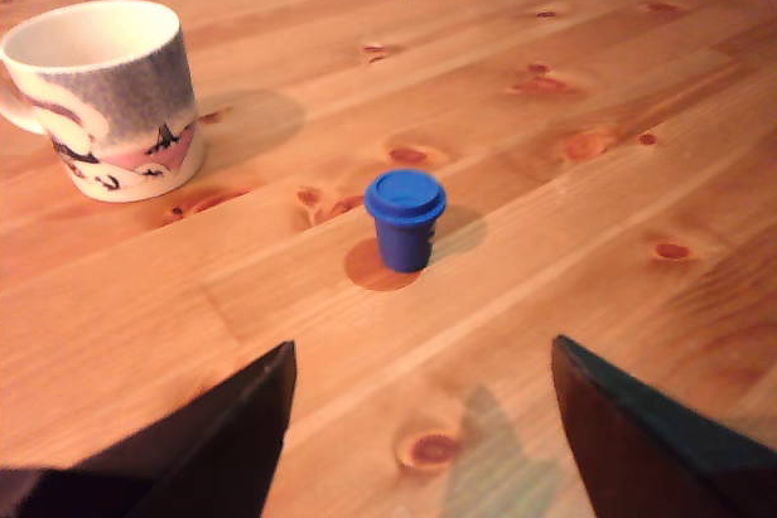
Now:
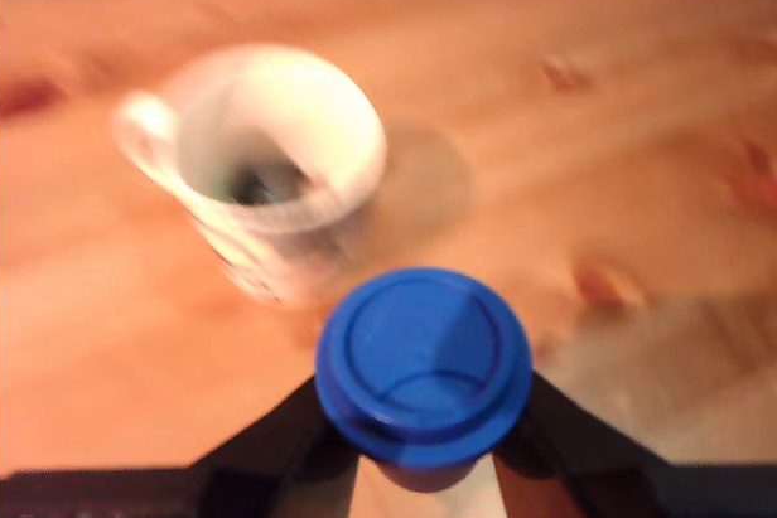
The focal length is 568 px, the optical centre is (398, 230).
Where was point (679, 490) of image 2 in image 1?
on the gripper
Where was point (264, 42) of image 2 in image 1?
hidden
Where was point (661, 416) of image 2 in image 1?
[464, 218]
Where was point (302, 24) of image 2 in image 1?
hidden
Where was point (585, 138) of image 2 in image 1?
[398, 78]
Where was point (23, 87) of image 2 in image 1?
out of view
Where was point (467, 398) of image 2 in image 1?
moved
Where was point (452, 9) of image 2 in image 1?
[288, 27]
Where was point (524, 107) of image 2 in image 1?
[347, 69]
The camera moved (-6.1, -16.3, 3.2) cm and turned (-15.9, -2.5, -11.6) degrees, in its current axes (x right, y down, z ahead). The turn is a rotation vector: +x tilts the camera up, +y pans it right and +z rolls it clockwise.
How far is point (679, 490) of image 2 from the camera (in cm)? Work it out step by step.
Same point in image 1: it moves with the camera, so can't triangulate
Estimated depth ~ 5.3 cm
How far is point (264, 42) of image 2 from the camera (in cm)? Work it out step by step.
Same point in image 1: hidden, so can't triangulate
Estimated depth ~ 36.0 cm
